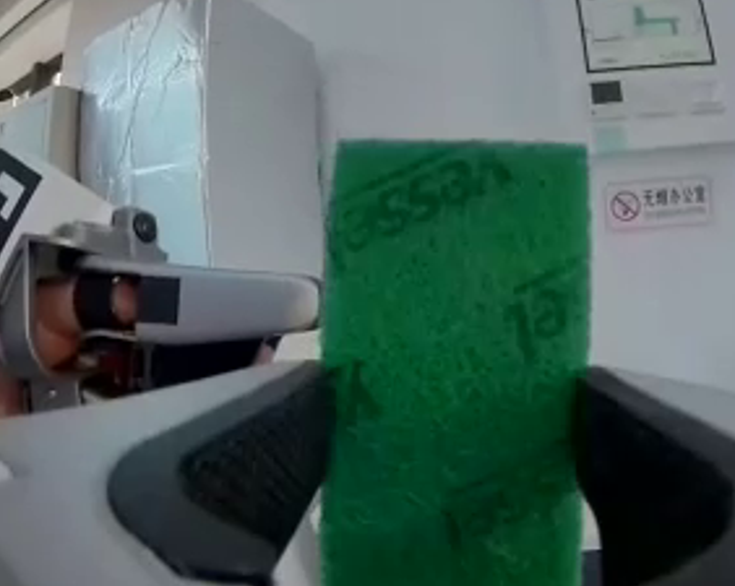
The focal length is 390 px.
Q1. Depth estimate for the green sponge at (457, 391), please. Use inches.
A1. That's 3.8 inches.

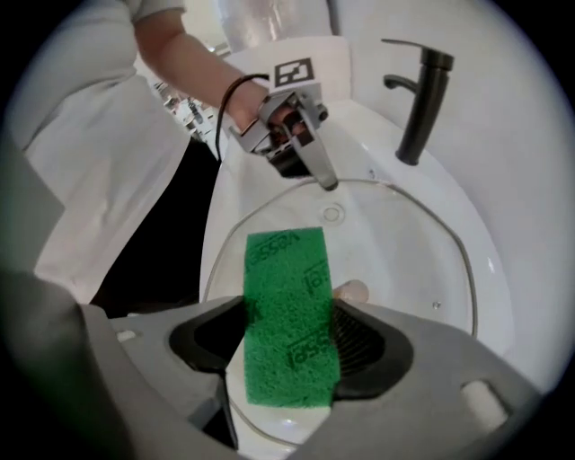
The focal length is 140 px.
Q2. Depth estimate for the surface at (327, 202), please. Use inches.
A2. That's 12.4 inches.

